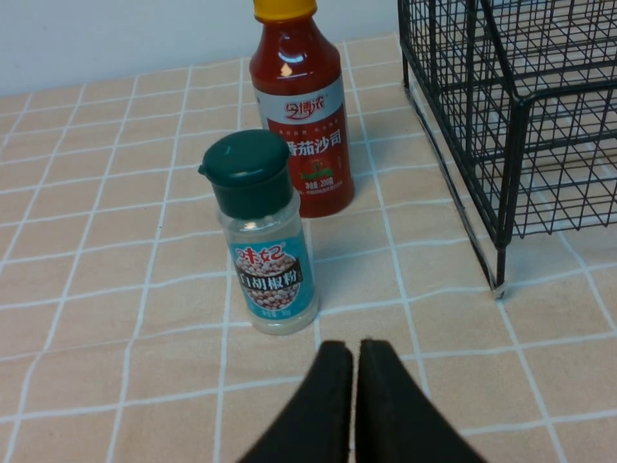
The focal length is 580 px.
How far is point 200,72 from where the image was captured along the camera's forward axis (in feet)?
1.774

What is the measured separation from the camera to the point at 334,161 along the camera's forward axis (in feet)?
1.133

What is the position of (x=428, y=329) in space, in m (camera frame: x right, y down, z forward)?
(0.060, 0.049, 0.287)

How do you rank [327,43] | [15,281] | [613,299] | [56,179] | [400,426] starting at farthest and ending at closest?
1. [56,179]
2. [15,281]
3. [327,43]
4. [613,299]
5. [400,426]

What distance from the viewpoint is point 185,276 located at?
1.121 feet

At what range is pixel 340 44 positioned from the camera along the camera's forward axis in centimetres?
54.7

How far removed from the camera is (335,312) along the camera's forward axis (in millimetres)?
305

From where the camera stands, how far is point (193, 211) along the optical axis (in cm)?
38.7

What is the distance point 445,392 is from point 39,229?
28.5cm

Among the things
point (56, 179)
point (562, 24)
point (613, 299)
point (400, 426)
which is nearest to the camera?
point (400, 426)

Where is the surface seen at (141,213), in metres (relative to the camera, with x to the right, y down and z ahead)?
(-0.110, -0.012, 0.393)

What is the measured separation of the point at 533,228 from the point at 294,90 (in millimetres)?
156

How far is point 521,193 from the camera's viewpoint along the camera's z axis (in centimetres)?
34.8

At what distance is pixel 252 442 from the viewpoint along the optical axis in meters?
0.256

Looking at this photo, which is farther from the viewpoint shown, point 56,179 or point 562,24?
point 562,24

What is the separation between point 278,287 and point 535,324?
0.127m

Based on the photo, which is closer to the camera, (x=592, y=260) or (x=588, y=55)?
(x=592, y=260)

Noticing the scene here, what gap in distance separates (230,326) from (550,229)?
0.186 metres

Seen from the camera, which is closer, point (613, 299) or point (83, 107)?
point (613, 299)

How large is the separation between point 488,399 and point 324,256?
0.124m

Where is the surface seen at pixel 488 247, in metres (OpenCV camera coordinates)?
(0.101, 0.009, 0.322)

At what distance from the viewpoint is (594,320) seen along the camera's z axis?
0.906 feet

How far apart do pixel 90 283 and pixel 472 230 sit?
22.5cm
